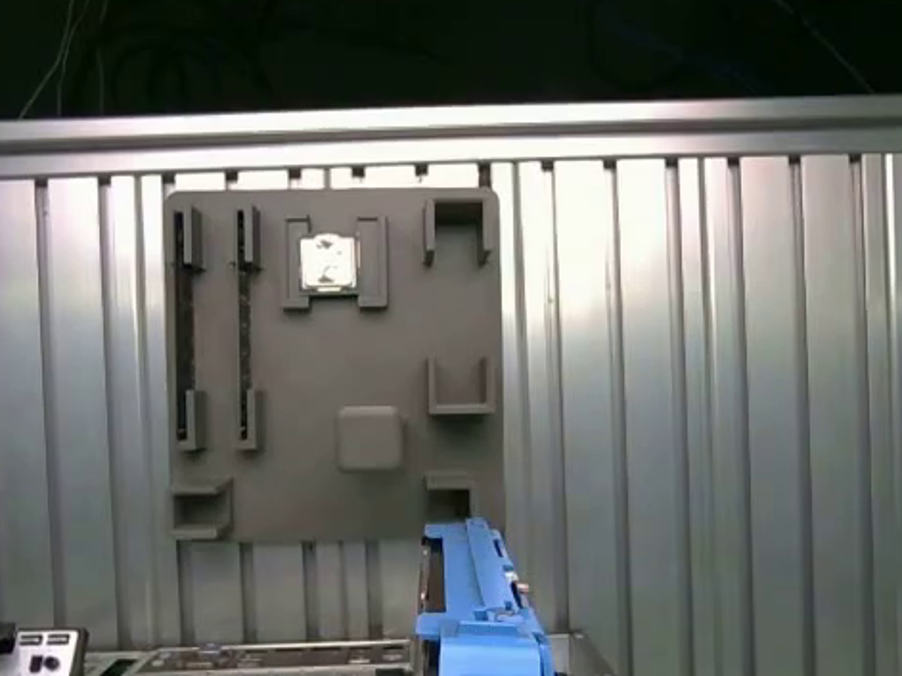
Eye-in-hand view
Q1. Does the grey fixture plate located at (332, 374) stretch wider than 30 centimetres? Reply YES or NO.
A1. NO

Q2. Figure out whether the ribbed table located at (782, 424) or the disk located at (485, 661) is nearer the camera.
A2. the disk

